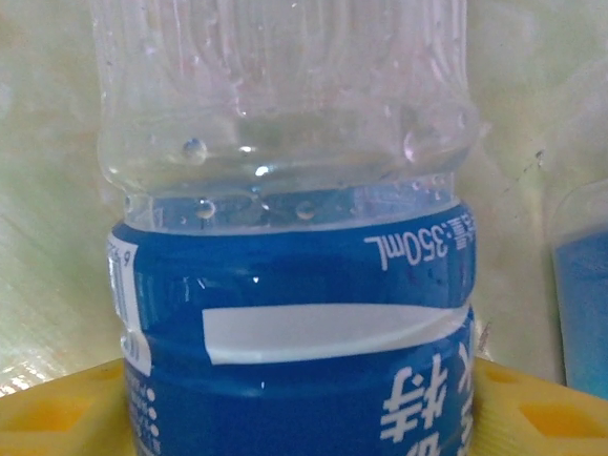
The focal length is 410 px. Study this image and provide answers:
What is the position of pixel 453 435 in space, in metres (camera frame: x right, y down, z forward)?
(0.023, 0.032, 0.064)

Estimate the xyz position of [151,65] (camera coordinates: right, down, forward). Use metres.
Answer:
(-0.034, -0.036, 0.091)

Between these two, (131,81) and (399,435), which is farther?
(131,81)

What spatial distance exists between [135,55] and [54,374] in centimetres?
7.8

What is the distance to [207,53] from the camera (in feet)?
0.30

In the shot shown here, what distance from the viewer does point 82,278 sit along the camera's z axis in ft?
0.32

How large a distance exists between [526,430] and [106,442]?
65mm

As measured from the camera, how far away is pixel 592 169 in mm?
143

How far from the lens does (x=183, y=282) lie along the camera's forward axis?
0.174ft

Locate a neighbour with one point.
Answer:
[596, 319]

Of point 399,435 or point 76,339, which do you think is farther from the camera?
point 76,339

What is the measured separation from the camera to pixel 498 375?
0.259 ft

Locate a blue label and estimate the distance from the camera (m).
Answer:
(297, 393), 0.052 m

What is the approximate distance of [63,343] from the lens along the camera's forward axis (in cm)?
9.8

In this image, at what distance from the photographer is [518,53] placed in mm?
126

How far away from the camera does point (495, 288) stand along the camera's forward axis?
0.453 feet
